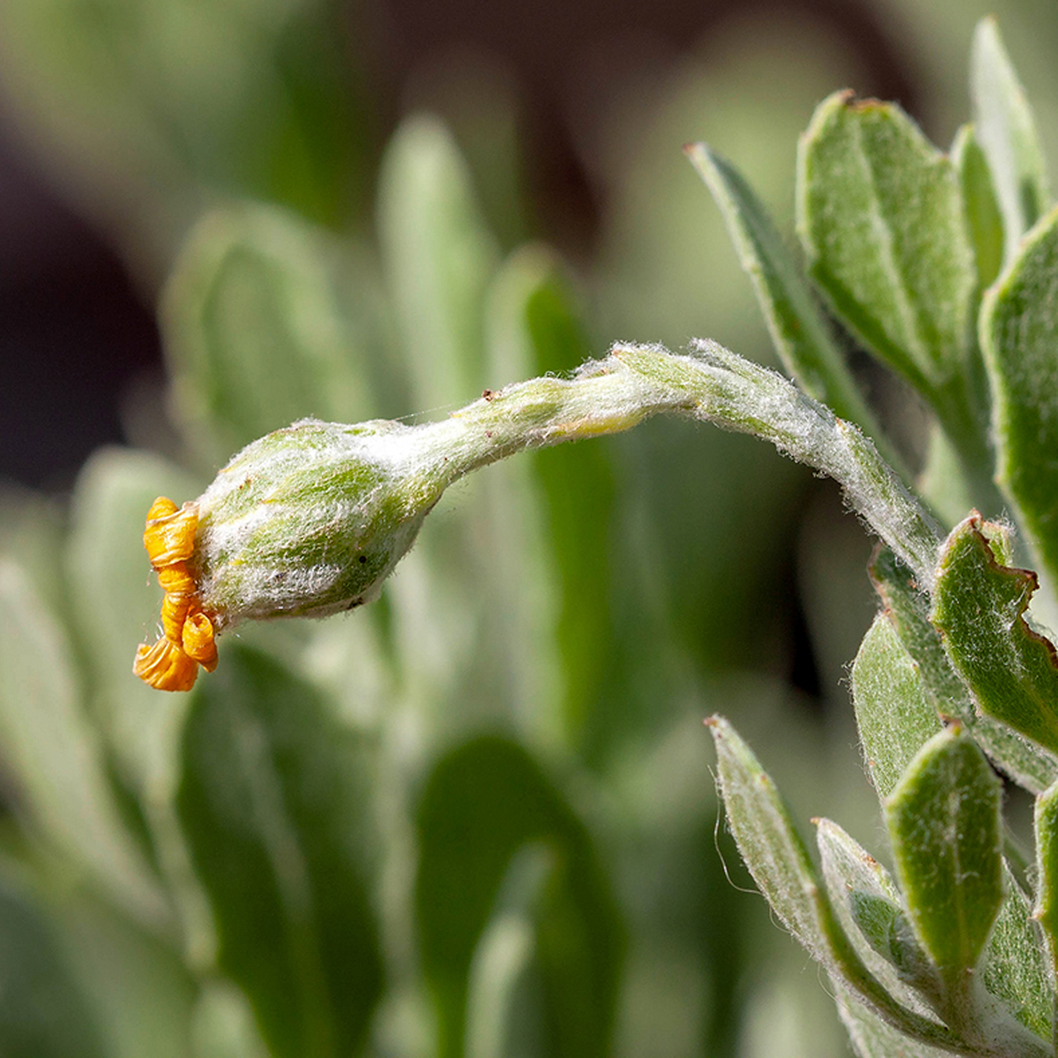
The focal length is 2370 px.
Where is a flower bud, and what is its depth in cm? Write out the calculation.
Location: (288, 534)
Opposite edges: (134, 665), (449, 431)
Apparent size = √((449 - 134)² + (665 - 431)²) = 392 px
Physical size ≈ 1.6 cm
Depth = focal length × physical size / apparent size = 2370 × 1.6 / 392 = 9.7 cm
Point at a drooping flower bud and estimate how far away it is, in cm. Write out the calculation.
Location: (392, 483)
Opposite edges: (153, 559), (817, 405)
Apparent size = √((817 - 153)² + (559 - 405)²) = 682 px
Physical size ≈ 2.7 cm
Depth = focal length × physical size / apparent size = 2370 × 2.7 / 682 = 9.4 cm
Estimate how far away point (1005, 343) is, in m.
0.102
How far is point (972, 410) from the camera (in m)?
0.109
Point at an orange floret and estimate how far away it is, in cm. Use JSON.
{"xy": [176, 604], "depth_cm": 9.6}
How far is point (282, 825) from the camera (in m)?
0.141
